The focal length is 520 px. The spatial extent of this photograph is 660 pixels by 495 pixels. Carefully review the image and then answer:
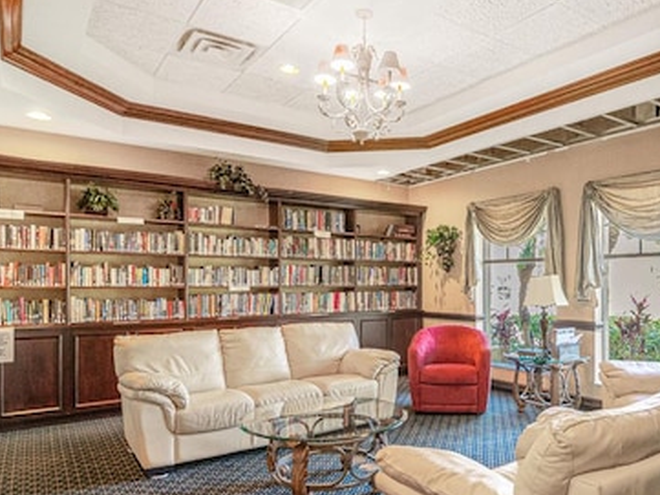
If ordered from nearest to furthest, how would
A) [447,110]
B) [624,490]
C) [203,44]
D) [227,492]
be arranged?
[624,490] < [227,492] < [203,44] < [447,110]

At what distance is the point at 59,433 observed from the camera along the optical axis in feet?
16.2

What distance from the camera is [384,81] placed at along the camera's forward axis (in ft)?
11.4

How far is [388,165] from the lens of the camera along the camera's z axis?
6.26 m

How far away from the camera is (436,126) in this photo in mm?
5551

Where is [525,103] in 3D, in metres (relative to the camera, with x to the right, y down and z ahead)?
(1.75, -1.28, 4.43)

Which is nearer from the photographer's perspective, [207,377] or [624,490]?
[624,490]

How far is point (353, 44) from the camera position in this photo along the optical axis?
3.98 meters

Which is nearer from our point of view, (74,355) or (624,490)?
(624,490)

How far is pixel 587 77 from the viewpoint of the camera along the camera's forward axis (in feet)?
12.7

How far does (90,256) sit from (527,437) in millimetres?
5120

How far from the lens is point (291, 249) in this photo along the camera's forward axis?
6.62 meters

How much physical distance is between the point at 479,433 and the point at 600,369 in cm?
116

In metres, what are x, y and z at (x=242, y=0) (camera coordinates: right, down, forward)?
(-0.51, -1.54, 3.54)

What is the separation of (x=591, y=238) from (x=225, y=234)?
4119 millimetres

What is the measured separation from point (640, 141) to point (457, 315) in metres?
3.17

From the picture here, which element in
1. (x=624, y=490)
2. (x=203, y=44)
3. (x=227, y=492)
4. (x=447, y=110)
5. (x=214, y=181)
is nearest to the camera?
(x=624, y=490)

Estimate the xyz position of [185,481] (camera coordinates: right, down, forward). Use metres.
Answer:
(-0.92, 1.55, 3.59)

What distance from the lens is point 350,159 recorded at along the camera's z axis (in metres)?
6.37

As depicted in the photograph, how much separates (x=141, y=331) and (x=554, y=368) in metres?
4.12

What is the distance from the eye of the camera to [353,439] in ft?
10.1

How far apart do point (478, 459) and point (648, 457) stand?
2386 mm

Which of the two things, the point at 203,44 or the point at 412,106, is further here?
the point at 412,106
